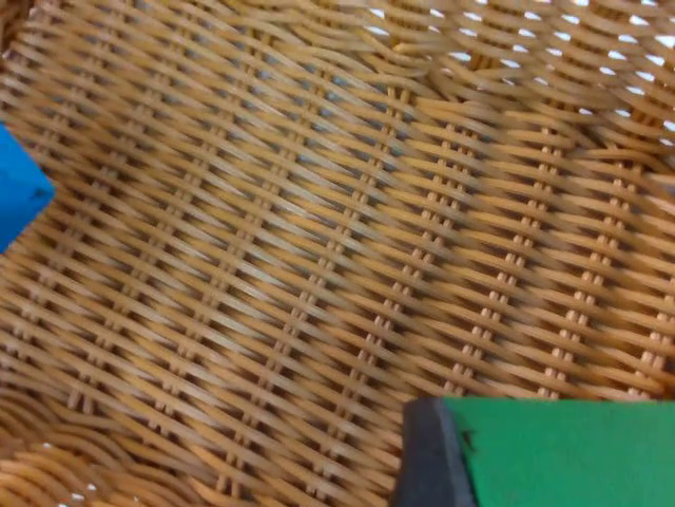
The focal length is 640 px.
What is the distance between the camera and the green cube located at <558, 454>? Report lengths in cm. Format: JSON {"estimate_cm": 9.1}
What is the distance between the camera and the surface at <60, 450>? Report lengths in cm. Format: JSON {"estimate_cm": 17.0}
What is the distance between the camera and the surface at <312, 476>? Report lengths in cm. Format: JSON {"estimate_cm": 17.3}
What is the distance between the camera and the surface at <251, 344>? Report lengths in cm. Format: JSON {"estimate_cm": 18.3}
